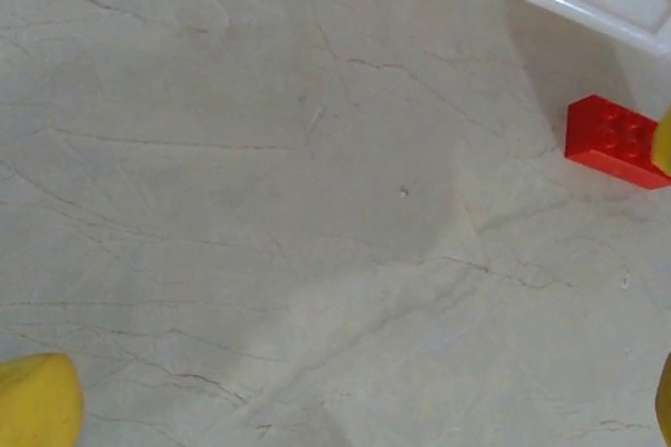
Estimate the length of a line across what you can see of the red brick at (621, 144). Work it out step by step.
Real span: about 3.5 cm
Opposite edges: (610, 176), (634, 112)
Span in the image = sqrt((634 - 610)^2 + (176 - 112)^2) = 68 px
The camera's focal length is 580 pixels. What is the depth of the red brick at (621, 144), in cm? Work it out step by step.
Depth = focal length * real span / span in the image = 580 * 3.5 / 68 = 29.9 cm
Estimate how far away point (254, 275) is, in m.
0.22
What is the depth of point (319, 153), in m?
0.25
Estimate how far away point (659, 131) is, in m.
0.23
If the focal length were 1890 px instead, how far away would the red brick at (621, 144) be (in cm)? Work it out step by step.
Depth = focal length * real span / span in the image = 1890 * 3.5 / 68 = 97.3 cm
